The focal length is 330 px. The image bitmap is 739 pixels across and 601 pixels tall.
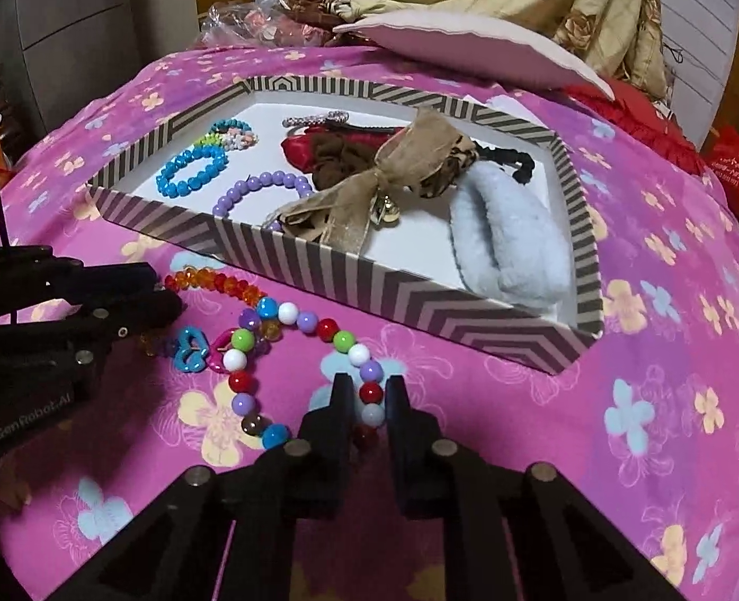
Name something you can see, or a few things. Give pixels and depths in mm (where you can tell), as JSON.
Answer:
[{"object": "multicolour bead bracelet", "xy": [299, 359]}, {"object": "orange bead bracelet", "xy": [208, 282]}, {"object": "striped tray", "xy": [378, 279], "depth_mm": 125}, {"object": "pale blue fluffy scrunchie", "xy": [510, 242], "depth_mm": 132}]

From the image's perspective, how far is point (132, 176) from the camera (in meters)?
0.20

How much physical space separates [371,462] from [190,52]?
1.00m

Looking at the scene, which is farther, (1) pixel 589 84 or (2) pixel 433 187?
(1) pixel 589 84

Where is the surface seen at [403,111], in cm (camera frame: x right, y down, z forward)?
(3.4, -18.2, 27.3)

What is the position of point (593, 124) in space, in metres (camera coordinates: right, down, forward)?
(0.322, -0.252, 0.332)

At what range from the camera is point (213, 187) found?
208 mm

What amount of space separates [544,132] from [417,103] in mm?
123

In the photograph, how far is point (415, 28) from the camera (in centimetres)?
33.7

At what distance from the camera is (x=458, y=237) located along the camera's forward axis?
0.553ft

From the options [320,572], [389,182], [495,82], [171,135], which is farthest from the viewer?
[495,82]

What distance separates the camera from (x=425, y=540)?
3.69 inches

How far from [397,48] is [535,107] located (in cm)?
23.5

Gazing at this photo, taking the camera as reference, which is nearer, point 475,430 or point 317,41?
point 475,430

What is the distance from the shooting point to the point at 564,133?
32.8 cm

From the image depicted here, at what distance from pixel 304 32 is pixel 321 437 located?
37.20 inches

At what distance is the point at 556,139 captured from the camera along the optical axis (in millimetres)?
227

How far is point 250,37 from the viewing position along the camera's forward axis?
0.65 metres
